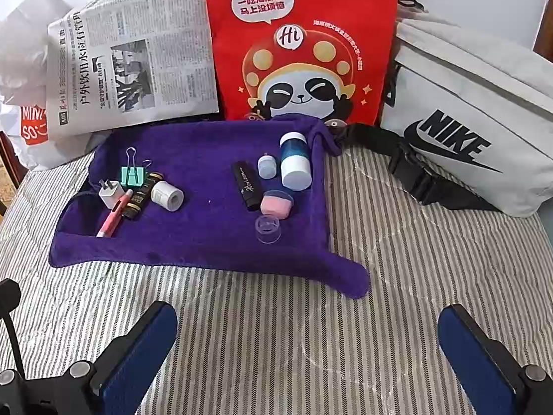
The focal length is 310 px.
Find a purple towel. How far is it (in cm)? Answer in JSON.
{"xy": [211, 231], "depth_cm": 33.7}
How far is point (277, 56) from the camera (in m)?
0.350
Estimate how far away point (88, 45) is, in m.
0.304
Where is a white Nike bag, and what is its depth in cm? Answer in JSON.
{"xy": [480, 106], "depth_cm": 30.3}
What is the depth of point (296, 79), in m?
0.373
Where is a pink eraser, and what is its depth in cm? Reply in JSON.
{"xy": [277, 203], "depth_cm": 34.1}
